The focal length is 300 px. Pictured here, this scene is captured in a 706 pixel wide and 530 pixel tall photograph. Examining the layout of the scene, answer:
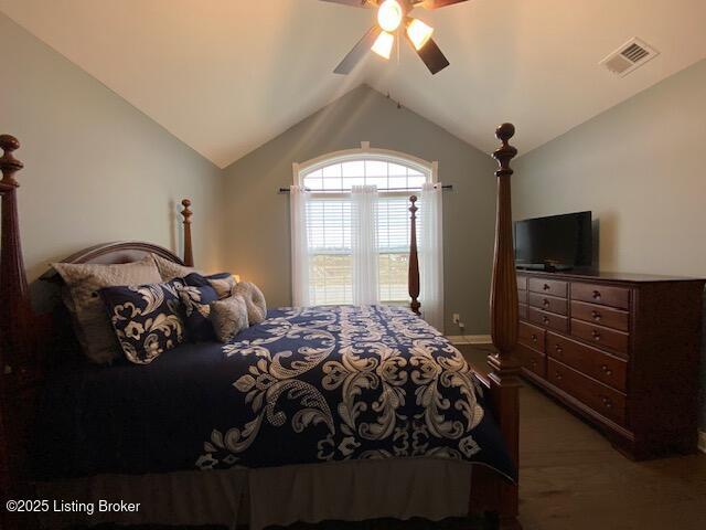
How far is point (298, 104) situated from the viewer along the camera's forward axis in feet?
10.8

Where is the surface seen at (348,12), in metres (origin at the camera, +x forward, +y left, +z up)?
(2.30, 0.04, 1.92)

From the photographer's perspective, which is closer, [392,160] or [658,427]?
[658,427]

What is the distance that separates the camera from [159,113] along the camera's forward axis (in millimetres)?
2328

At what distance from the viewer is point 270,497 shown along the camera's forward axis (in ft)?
4.07

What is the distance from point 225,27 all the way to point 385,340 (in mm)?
2228

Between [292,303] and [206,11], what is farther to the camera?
[292,303]

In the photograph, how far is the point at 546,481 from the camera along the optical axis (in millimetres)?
1602

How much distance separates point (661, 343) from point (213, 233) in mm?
3833

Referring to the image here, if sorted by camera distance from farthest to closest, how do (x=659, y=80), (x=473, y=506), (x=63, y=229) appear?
(x=659, y=80), (x=63, y=229), (x=473, y=506)

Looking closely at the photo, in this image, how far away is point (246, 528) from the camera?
1331 millimetres

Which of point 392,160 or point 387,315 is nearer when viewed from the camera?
point 387,315

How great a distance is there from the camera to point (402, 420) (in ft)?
3.93

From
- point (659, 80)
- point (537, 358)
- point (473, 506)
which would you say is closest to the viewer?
point (473, 506)

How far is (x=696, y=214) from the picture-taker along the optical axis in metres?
1.85

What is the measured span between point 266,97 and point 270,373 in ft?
8.73

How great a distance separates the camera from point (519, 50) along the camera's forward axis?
7.52 feet

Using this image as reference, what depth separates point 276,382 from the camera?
47.6 inches

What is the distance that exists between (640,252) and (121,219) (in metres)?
3.65

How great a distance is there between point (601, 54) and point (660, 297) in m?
1.63

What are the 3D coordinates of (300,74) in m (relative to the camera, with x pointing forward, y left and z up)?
(2.80, 0.49, 1.77)

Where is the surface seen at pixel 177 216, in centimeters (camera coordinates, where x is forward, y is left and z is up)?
(270, 157, 43)

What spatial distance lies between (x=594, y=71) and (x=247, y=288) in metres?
2.95
